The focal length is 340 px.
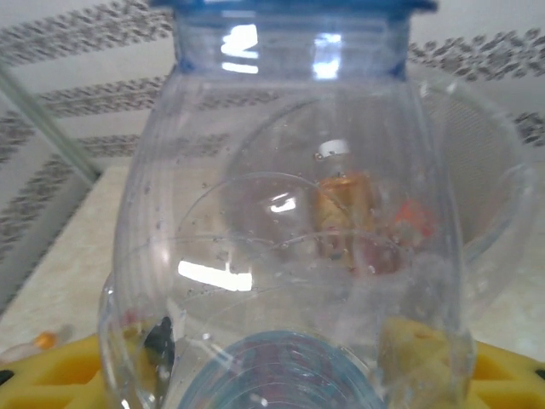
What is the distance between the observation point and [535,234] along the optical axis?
1.639 ft

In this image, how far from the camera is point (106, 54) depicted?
0.626 m

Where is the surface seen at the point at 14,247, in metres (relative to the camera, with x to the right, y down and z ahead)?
(-0.595, 0.091, 0.765)

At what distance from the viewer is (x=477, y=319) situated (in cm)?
45.1

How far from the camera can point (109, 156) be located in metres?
0.882

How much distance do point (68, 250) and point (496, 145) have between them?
823mm

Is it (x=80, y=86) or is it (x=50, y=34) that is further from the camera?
(x=80, y=86)

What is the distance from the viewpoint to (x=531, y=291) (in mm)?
454

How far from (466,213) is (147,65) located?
582 mm

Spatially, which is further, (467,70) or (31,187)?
(31,187)

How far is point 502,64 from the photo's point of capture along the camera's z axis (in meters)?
0.469

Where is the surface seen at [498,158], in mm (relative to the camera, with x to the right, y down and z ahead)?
(196, -43, 288)

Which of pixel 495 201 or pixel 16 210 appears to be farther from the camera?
pixel 16 210

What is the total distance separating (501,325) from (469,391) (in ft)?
1.577

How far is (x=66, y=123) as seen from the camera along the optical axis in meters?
0.818

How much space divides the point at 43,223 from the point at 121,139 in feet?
0.942

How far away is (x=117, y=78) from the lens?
0.666 m
